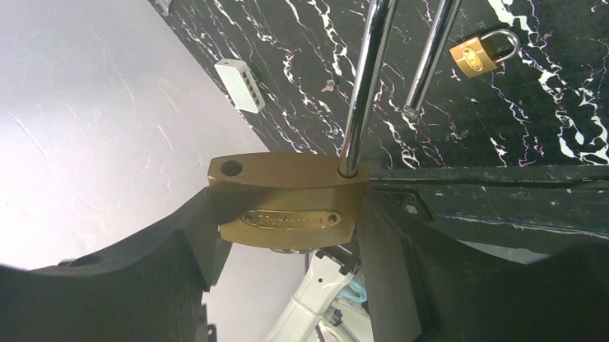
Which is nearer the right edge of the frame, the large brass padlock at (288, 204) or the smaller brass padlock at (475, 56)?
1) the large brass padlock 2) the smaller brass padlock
2
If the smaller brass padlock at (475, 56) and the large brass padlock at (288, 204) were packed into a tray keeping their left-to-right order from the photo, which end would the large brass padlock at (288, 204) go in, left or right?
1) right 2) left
2
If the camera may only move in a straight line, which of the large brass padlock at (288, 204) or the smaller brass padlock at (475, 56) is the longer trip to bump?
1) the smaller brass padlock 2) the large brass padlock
1
